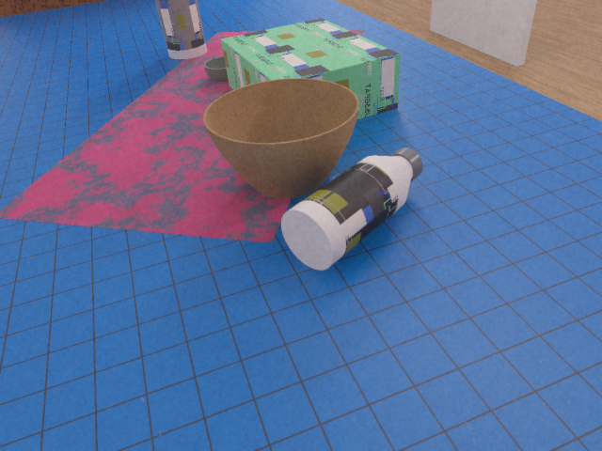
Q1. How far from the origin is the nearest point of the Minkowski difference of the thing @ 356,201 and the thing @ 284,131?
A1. 2 centimetres

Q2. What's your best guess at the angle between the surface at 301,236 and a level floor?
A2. 90°

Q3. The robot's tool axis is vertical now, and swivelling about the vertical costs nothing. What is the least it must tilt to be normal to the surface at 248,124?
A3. 65°

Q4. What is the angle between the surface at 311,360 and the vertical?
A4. 90°

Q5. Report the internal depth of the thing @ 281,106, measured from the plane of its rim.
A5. 7 centimetres

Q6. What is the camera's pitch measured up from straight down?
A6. 53°

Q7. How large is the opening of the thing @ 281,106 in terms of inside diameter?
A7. 14 centimetres

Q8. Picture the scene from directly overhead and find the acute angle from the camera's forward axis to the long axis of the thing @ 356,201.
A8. 46°

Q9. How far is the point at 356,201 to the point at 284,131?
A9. 18 centimetres

